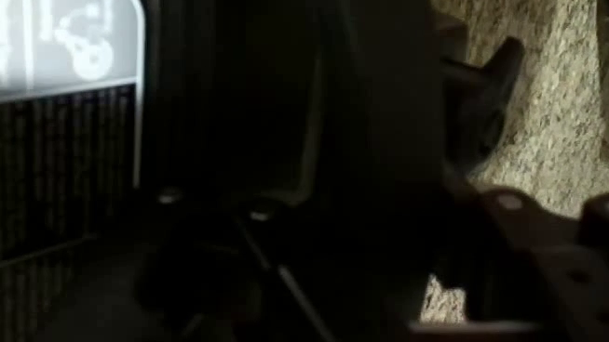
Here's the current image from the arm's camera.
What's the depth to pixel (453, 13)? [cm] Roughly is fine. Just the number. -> 33
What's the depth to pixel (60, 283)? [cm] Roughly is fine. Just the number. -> 10
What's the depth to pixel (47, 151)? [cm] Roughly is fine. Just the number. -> 14
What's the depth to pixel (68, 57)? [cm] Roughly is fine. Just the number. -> 13
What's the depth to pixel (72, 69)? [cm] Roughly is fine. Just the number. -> 13
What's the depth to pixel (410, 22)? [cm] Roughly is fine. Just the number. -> 13
